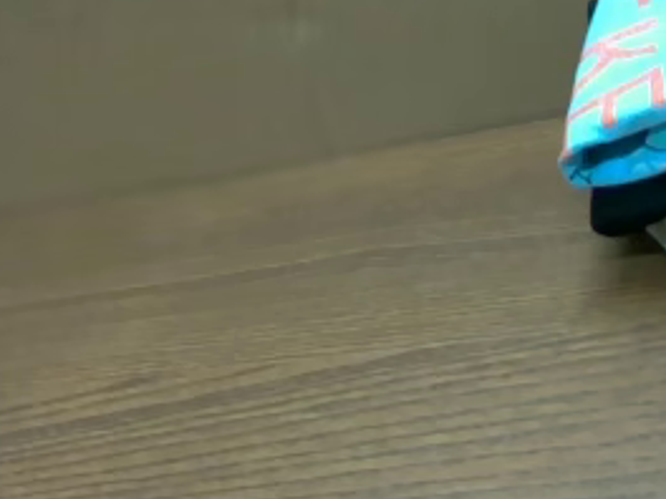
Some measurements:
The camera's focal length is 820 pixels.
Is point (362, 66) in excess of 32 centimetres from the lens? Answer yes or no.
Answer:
Yes.
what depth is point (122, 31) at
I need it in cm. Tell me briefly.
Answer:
From the lens, point (122, 31) is about 60.4 centimetres away.
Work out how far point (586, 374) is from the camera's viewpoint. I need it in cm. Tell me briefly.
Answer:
The z-distance from the camera to point (586, 374) is 37.2 centimetres.
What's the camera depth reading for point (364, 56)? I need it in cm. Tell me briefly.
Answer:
The camera depth at point (364, 56) is 59.5 centimetres.
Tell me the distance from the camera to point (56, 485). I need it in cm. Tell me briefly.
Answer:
The picture puts point (56, 485) at a depth of 40.0 centimetres.
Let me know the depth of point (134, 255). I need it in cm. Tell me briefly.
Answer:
In camera coordinates, point (134, 255) has a depth of 58.5 centimetres.
